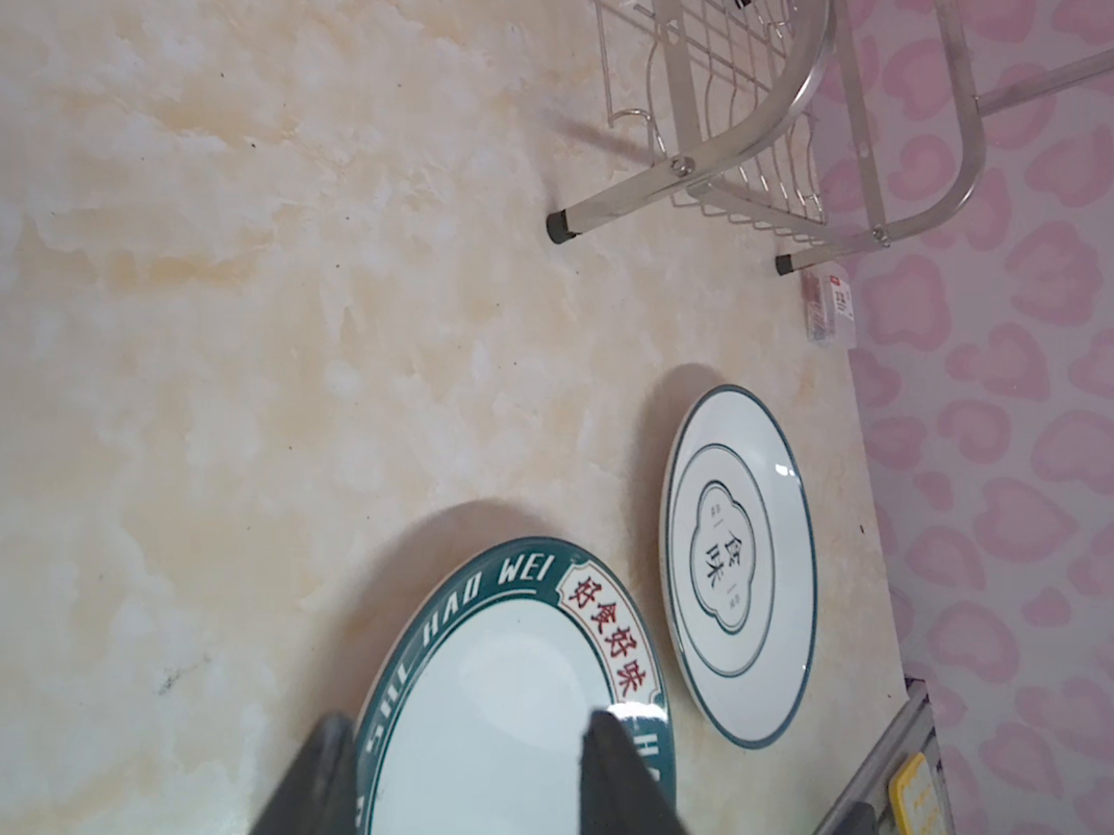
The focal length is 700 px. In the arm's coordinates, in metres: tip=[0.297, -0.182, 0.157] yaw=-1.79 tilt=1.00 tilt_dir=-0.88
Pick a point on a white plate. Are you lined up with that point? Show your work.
White plate: at (736, 511)
Where the gripper would land if lowered straight down: (88, 651)
Error right in the picture ≈ 0.392 m
Error up in the picture ≈ 0.049 m
Picture right, in the arm's axes = (cos(yaw), sin(yaw)) = (cos(-1.79), sin(-1.79)) = (-0.217, -0.976)
Picture up, in the arm's axes = (-sin(yaw), cos(yaw)) = (0.976, -0.217)
Move = error right × picture right + error up × picture up = 0.392 × (-0.217, -0.976) + 0.049 × (0.976, -0.217) = (-0.037, -0.393) m
Target = tip + move = (0.297, -0.182) + (-0.037, -0.393) = (0.260, -0.575) m
Length of the move = √((-0.037)² + (-0.393)²) = 0.395 m
Lined up (within 0.02 m)? 0.395 ≥ 0.02, so no
